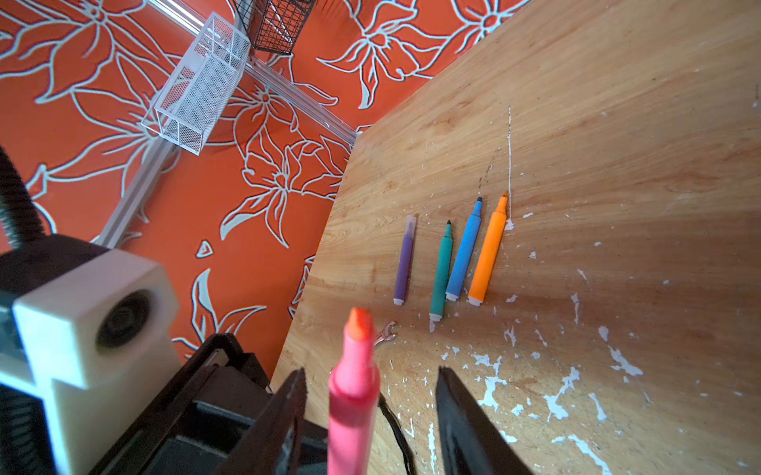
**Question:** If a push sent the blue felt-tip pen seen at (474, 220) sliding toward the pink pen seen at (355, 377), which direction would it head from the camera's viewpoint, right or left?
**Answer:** left

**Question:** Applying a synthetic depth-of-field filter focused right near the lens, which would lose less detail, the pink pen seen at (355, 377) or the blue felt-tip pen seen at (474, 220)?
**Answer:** the pink pen

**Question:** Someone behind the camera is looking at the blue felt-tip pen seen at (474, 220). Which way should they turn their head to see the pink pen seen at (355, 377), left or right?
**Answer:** left

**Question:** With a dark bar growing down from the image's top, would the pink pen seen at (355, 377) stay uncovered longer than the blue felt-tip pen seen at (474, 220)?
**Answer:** yes

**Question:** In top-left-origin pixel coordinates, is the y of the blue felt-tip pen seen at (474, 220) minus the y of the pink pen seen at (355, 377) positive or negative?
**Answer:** negative

